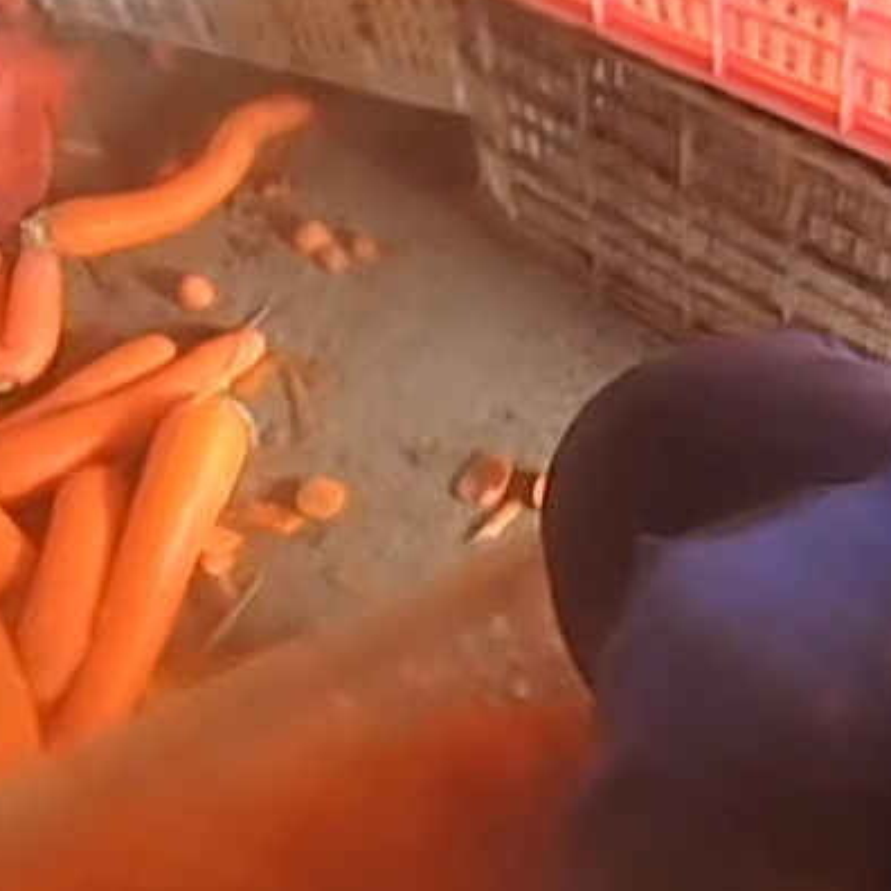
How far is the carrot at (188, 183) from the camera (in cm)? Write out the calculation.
Edges: (50, 252), (314, 113)
Physical size: about 23.6 cm
Apparent size = sqrt((314 - 50)^2 + (252 - 113)^2) = 298 px
Focal length: about 1470 px
Depth = focal length * physical size / apparent size = 1470 * 23.6 / 298 = 116.4 cm
